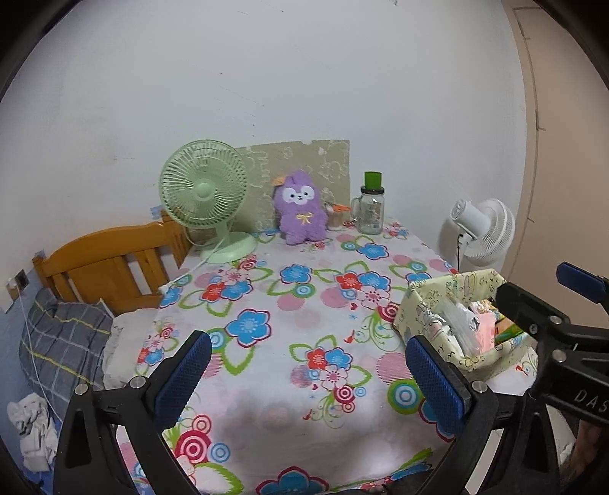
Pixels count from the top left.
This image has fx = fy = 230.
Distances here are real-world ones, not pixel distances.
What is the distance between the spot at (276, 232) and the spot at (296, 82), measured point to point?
Close to 501 millimeters.
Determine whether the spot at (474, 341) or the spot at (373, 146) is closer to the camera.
The spot at (474, 341) is the nearer one.
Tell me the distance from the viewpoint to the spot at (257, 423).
Close to 249 millimeters.
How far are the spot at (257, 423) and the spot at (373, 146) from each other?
My estimate is 815 millimeters.
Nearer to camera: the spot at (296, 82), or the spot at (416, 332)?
That's the spot at (416, 332).
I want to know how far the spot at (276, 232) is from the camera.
It's 764 millimeters away.
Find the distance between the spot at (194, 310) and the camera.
Somewhere near 445 millimeters.
